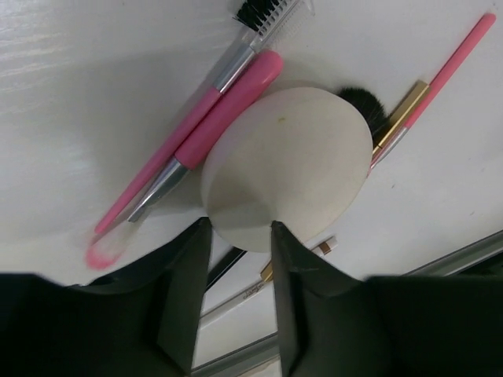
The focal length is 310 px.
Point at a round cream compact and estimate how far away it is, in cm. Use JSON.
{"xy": [287, 161], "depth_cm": 13.5}
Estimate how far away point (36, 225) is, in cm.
12.7
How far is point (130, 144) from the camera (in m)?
0.123
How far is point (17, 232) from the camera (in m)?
0.126
